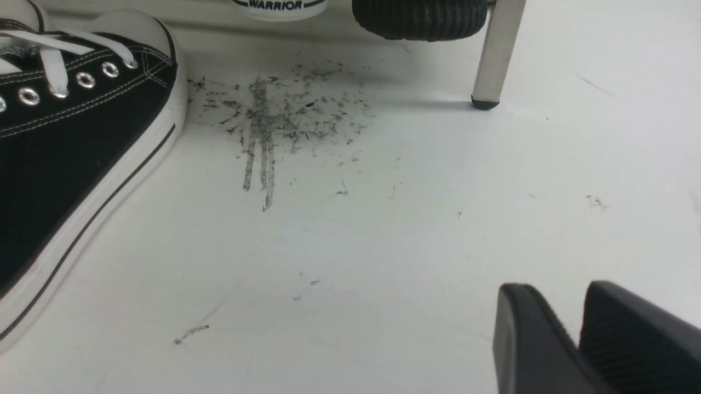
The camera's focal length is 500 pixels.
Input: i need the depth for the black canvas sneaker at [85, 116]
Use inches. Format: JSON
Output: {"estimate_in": 10.7}
